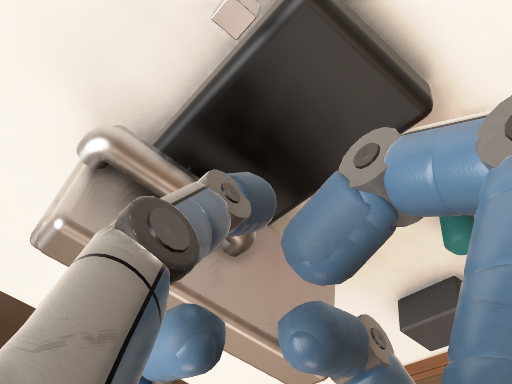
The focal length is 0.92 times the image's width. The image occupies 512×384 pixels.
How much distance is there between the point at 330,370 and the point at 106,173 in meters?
0.148

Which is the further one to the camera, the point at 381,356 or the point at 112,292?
the point at 381,356

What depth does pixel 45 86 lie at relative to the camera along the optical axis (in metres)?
0.312

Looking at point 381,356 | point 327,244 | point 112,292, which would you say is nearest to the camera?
point 112,292

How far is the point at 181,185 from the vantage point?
21.5 cm

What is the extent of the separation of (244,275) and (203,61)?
0.426 ft

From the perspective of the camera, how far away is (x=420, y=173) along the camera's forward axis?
7.4cm

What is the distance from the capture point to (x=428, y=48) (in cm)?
25.6

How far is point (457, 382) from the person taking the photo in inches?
1.89

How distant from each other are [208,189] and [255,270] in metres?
0.153

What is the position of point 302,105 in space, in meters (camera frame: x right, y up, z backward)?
(0.025, 0.047, -0.259)

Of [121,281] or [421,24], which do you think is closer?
[121,281]

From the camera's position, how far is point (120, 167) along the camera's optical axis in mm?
208

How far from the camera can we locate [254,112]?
0.877ft

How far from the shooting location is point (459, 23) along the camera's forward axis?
0.801ft

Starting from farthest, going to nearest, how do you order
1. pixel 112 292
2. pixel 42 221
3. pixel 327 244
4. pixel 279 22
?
pixel 42 221
pixel 279 22
pixel 327 244
pixel 112 292

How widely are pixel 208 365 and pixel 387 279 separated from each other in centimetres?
31.9

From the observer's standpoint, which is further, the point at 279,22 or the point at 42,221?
the point at 42,221

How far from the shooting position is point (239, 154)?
29.0 cm

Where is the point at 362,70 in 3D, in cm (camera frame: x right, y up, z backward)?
(5.4, 6.2, -24.0)

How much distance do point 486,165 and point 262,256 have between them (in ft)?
0.646

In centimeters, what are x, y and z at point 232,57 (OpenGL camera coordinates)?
(-1.3, 7.2, -25.3)

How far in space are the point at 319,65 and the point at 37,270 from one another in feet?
1.204
